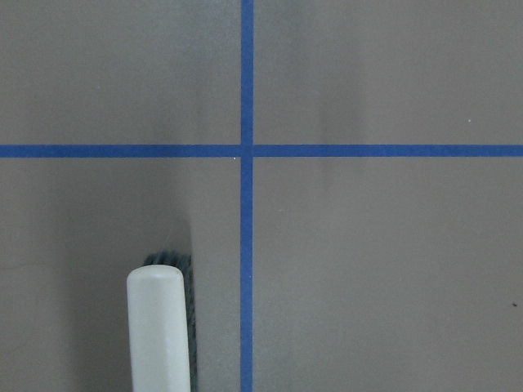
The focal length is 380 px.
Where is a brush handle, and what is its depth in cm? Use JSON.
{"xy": [155, 286], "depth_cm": 25.1}
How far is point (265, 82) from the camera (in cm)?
30.3
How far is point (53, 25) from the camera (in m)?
0.292
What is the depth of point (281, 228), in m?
0.309
